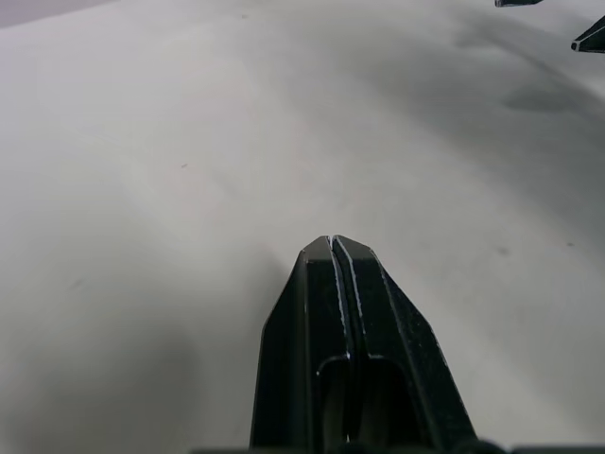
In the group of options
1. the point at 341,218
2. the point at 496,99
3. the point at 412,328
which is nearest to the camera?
the point at 412,328

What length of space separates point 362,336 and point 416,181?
12.6 centimetres

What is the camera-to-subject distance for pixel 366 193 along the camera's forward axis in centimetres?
16.4

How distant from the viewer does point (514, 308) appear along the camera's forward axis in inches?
5.40

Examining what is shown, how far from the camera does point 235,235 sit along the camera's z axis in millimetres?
142

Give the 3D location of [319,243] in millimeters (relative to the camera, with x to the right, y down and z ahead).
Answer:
(4, 4, 86)

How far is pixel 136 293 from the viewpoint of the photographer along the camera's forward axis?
0.403 feet

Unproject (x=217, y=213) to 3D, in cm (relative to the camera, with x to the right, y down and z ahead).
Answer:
(-3.4, -0.5, 14.7)

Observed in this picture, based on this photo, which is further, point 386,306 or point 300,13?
point 300,13

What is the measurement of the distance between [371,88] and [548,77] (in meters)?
0.13

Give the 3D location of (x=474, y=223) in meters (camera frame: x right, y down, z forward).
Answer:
(0.075, -0.001, 0.162)

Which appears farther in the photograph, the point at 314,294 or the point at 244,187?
the point at 244,187

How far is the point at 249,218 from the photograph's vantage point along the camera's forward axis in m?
0.15

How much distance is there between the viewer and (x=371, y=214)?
0.518 feet

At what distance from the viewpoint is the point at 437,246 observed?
152mm

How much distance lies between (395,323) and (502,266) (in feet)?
0.35

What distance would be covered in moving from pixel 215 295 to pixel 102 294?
0.04m

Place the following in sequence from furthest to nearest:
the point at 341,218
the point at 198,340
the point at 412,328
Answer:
the point at 341,218 → the point at 198,340 → the point at 412,328

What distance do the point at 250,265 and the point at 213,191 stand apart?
38mm

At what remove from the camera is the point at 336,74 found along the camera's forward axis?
21.6cm

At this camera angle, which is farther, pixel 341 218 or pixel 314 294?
pixel 341 218

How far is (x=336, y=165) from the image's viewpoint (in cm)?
17.1
